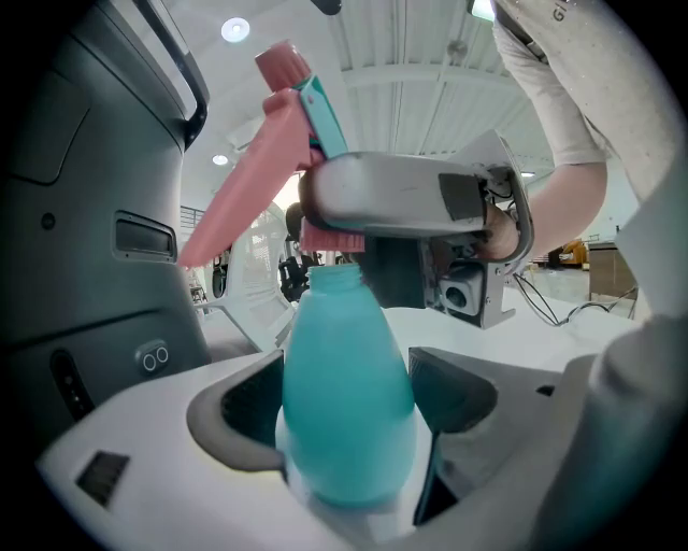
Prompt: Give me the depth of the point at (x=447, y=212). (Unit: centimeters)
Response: 6.3 centimeters

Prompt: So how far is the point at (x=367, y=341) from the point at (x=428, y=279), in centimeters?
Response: 9.6 centimeters

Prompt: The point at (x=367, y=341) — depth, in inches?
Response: 2.4 inches

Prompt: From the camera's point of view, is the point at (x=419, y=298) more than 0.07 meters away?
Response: yes

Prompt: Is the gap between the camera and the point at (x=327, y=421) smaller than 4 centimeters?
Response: no

